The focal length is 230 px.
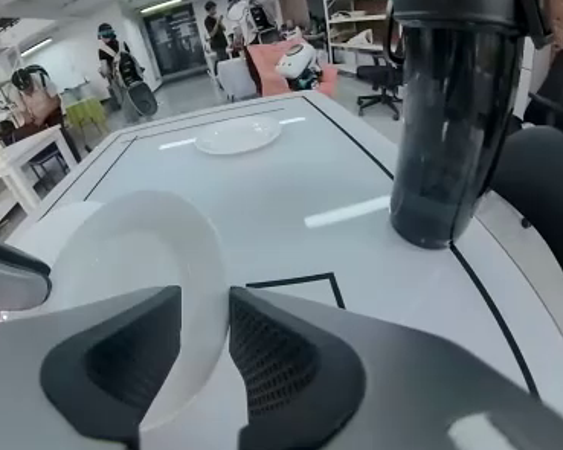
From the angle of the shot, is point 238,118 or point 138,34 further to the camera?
point 138,34

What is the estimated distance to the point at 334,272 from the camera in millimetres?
188

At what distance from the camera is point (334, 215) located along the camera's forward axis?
0.756ft

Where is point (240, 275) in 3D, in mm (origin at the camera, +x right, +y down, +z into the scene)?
(-32, 41, 187)

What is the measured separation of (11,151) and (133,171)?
1.411 m

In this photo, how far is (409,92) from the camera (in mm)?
139

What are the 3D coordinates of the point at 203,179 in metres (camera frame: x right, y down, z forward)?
(-0.102, -0.059, 0.290)

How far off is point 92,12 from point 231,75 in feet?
13.593

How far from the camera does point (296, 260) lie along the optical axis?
19.7 cm

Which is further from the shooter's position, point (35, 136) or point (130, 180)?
point (35, 136)

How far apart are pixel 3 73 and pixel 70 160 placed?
2452 millimetres

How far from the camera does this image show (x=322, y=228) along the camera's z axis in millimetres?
221

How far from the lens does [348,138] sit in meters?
0.341

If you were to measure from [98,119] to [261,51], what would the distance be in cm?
328.2

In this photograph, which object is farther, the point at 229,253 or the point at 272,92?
the point at 272,92

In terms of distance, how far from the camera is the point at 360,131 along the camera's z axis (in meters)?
0.352

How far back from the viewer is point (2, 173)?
0.599 m

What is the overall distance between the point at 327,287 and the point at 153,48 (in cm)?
646.4

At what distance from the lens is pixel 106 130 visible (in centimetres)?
300.1

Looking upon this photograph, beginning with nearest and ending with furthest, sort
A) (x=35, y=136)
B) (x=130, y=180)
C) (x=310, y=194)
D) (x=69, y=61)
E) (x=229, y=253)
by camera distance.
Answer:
1. (x=229, y=253)
2. (x=310, y=194)
3. (x=130, y=180)
4. (x=35, y=136)
5. (x=69, y=61)

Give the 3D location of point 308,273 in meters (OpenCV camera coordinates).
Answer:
(0.022, 0.038, 0.188)

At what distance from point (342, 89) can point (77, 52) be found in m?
5.777

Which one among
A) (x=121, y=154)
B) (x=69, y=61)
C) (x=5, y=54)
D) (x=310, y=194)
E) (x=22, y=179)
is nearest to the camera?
(x=310, y=194)
